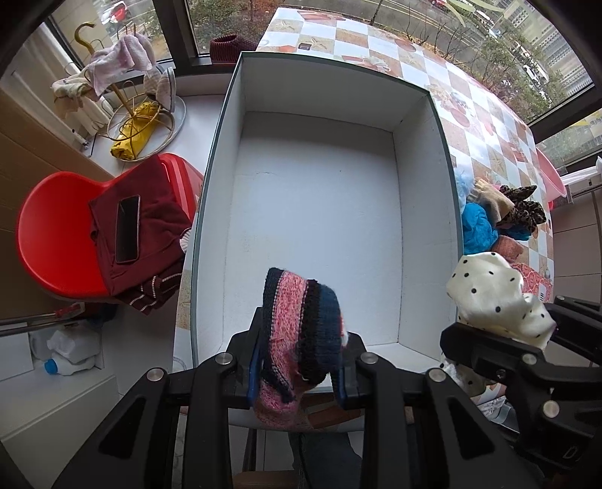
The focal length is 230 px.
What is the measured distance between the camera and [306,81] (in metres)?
0.192

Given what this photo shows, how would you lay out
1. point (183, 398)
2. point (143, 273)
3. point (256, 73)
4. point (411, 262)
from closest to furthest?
point (183, 398), point (256, 73), point (411, 262), point (143, 273)

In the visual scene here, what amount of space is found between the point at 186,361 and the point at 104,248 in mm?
430

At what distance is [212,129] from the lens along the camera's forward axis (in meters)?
0.823

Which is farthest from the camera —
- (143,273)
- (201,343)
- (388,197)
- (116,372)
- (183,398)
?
(116,372)

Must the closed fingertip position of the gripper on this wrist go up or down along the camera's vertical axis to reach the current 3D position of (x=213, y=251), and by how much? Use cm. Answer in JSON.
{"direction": "up", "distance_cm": 3.9}

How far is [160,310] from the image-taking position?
734 millimetres

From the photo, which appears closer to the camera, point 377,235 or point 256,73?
point 256,73

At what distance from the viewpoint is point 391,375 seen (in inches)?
2.62

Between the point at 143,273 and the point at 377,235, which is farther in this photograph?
the point at 143,273

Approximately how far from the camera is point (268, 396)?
7.7 centimetres

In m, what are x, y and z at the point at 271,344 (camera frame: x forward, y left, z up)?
(0.074, 0.008, -0.030)

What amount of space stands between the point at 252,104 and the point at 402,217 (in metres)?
0.227

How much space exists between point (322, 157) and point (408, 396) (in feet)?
0.821

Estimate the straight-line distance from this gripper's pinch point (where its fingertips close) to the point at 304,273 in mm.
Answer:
108

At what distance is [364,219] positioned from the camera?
0.818ft

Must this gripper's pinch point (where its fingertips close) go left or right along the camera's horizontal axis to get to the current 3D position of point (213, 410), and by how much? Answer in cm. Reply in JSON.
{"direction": "left", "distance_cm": 2.3}

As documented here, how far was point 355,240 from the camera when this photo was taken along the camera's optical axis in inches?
9.67

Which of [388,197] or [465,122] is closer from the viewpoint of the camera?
[388,197]

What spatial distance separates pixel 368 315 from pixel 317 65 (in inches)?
10.54

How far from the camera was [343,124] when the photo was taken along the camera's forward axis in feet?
0.849

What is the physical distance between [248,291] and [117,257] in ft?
1.384

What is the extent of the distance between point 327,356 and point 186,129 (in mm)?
1056

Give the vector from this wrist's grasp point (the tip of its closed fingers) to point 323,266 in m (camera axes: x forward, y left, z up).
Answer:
(0.109, -0.029, 0.025)

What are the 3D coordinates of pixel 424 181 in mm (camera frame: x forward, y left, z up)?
(206, -136, 79)

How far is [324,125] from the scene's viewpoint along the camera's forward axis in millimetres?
256

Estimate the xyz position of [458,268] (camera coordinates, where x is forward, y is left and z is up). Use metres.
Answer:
(0.090, -0.078, -0.006)
